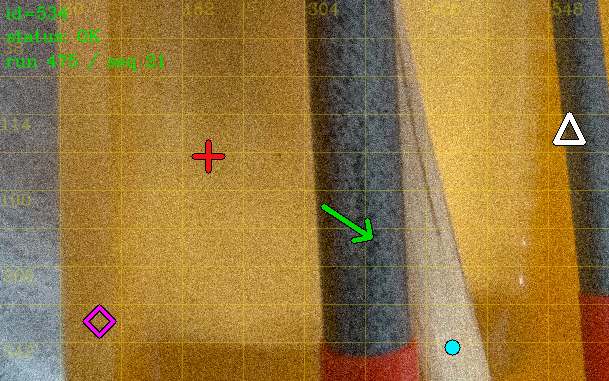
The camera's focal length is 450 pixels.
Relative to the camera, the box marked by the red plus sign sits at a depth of 16.8cm.
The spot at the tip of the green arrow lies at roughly 10.4cm from the camera.
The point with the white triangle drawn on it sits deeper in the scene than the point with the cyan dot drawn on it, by 4.8cm.
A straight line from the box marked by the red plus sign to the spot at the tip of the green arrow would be 8.3cm long.
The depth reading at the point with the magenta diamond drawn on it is 9.3cm.
